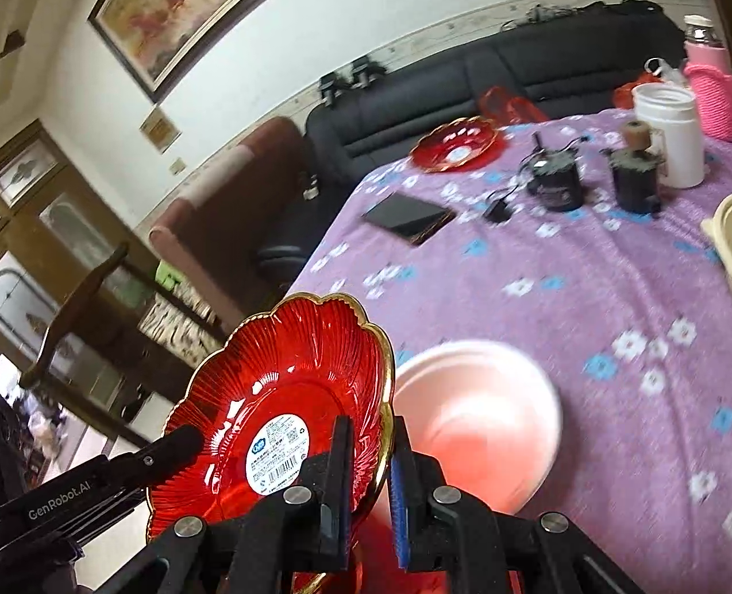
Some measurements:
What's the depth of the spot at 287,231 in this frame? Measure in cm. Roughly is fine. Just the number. 142
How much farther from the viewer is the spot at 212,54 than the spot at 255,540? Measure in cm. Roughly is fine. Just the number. 144
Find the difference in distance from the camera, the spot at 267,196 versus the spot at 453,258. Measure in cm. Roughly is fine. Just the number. 114
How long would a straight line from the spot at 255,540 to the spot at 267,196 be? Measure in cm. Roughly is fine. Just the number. 161
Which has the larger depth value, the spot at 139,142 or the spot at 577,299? spot at 139,142
